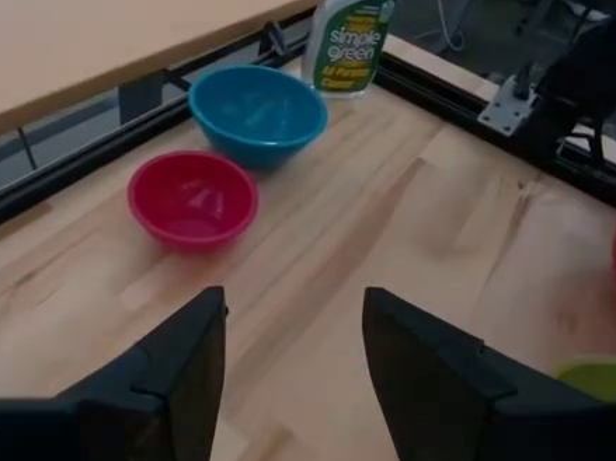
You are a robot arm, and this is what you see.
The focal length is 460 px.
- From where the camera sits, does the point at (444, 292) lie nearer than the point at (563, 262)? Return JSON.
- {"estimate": true}
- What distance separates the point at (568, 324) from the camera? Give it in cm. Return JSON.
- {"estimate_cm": 48.3}
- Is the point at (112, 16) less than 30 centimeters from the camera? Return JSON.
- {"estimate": false}
